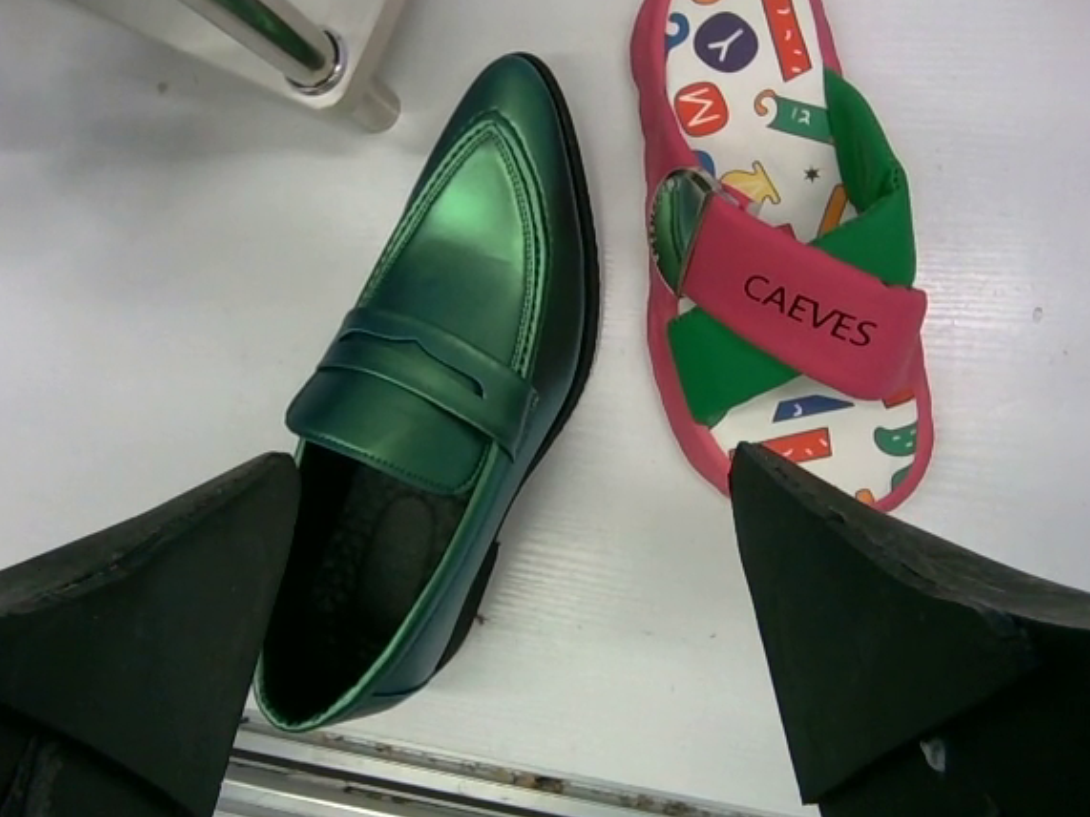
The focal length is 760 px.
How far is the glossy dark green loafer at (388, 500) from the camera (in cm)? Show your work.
True span: about 27.3 cm
Edge pixels: (281, 728), (568, 118)
Span in the image = sqrt((568 - 281)^2 + (728 - 118)^2) = 674 px
Distance = focal length * true span / span in the image = 760 * 27.3 / 674 = 30.8 cm
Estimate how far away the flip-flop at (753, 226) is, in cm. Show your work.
True span: about 9.4 cm
Edge pixels: (649, 233), (908, 217)
Span in the image = sqrt((908 - 649)^2 + (233 - 217)^2) = 259 px
Distance = focal length * true span / span in the image = 760 * 9.4 / 259 = 27.6 cm
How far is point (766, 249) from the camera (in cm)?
26.1
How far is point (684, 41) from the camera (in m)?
0.32
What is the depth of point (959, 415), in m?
0.33
